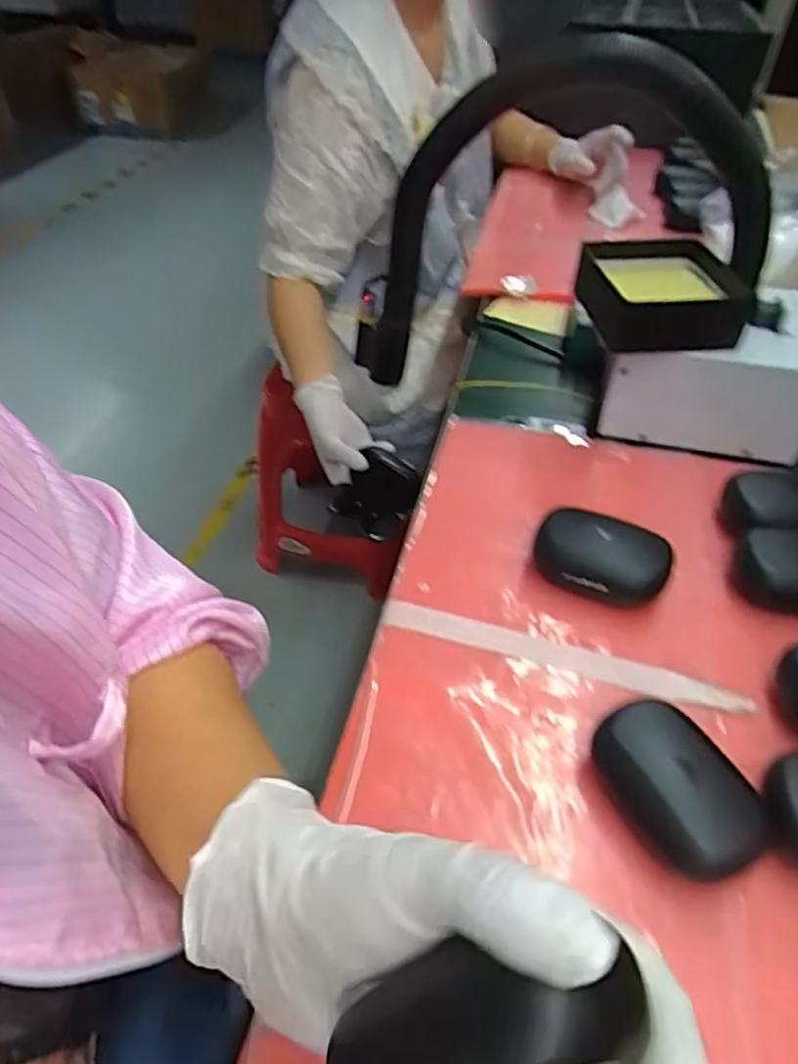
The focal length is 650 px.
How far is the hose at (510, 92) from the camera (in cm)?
49.4
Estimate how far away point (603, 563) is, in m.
0.404
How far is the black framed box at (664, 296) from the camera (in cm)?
49.9
